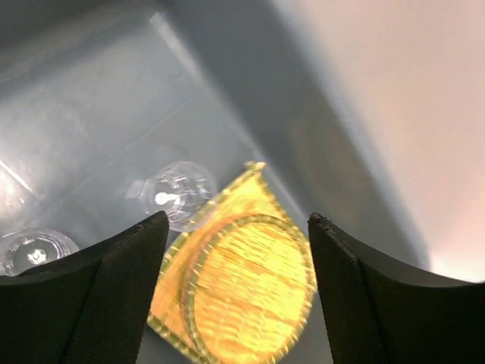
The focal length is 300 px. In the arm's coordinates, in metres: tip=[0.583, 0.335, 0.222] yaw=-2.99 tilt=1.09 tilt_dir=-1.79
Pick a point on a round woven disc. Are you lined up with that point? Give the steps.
Round woven disc: pixel (250, 287)
Where the gripper would land if lowered straight down: (134, 213)
Gap right in the image: about 0.130 m
Gap up in the image: about -0.089 m
Image right, in the arm's axes = (cos(yaw), sin(yaw)) = (cos(-2.99), sin(-2.99)) = (-0.989, -0.151)
Image up, in the arm's axes = (-sin(yaw), cos(yaw)) = (0.151, -0.989)
Move = gap right * image right + gap up * image up = 0.130 * (-0.989, -0.151) + (-0.089) * (0.151, -0.989) = (-0.142, 0.068) m
Target = tip + move = (0.583, 0.335) + (-0.142, 0.068) = (0.441, 0.403) m
Distance to move = sqrt((-0.142)^2 + 0.068^2) = 0.157 m
Lined up (within 0.02 m)? 0.157 >= 0.02, so no
